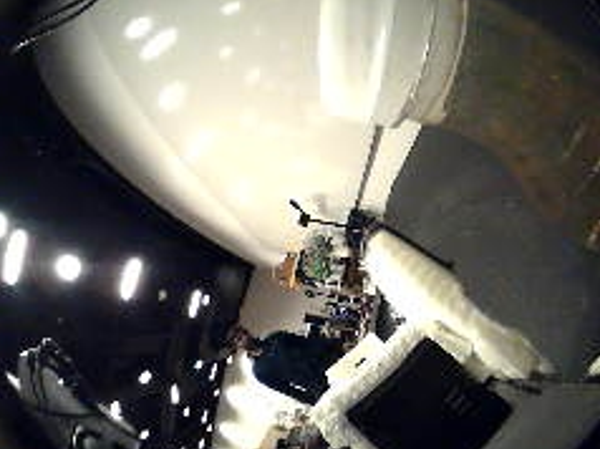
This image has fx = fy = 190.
Query: Quick sanity check: the point at 263,76 more than 1.1 m out from the camera?
Result: Nope
Query: What's the straight distance from the point at 376,215 over to the point at 228,228? Measure in metres. Use a full sentence.
Result: A straight line from the point at 376,215 to the point at 228,228 would be 2.30 m long.
Query: Which of these two is further from the camera: the point at 447,150, the point at 376,215? Use a full sentence.
Result: Between the point at 447,150 and the point at 376,215, the more distant from the lens is the point at 376,215.
